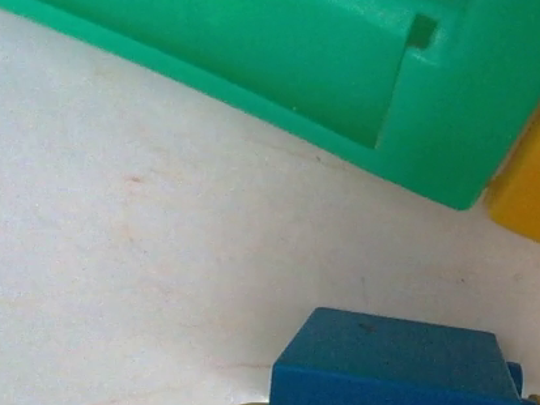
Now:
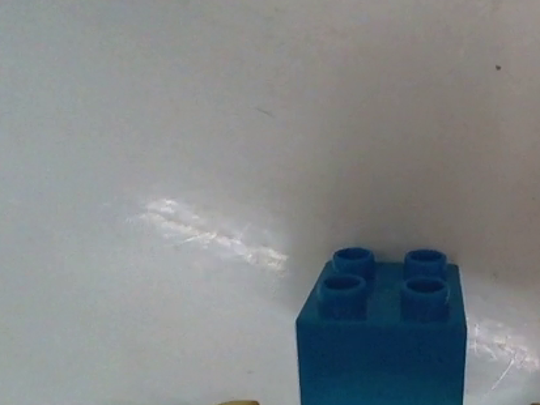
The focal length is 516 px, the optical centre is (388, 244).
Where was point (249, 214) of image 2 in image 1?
out of view
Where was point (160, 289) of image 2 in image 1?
out of view
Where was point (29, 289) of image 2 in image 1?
out of view
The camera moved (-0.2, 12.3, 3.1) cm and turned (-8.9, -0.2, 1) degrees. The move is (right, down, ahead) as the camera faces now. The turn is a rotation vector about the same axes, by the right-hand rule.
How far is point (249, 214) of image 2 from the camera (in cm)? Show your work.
Match in image 1: out of view, so can't triangulate
Estimated depth ~ 12.2 cm
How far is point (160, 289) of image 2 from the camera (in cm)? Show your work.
Match in image 1: out of view, so can't triangulate
Estimated depth ~ 13.0 cm
